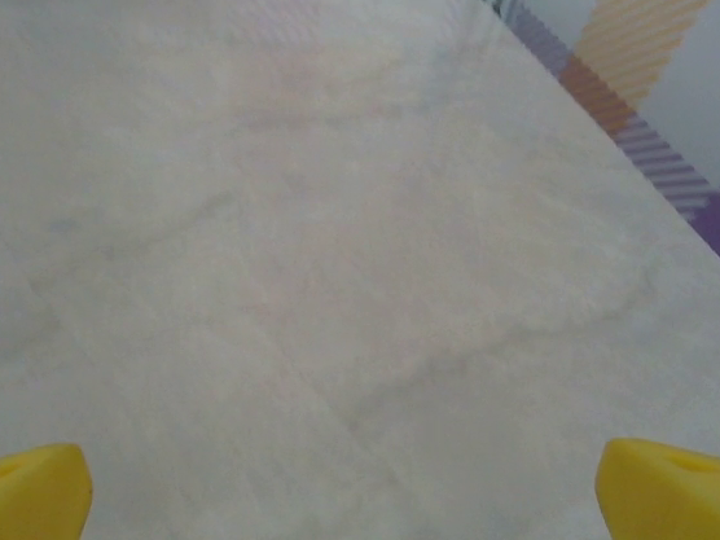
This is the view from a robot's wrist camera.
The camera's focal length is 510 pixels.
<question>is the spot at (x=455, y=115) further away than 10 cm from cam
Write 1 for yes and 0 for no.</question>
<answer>1</answer>
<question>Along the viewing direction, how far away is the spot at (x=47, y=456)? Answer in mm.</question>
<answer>81 mm</answer>
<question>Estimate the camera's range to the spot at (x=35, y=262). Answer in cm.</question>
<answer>20.6 cm</answer>
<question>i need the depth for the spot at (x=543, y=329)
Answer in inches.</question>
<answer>8.8 in</answer>
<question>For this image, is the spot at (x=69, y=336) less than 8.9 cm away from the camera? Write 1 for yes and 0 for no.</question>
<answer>0</answer>
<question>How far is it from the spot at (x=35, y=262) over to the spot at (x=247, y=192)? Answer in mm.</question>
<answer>99 mm</answer>
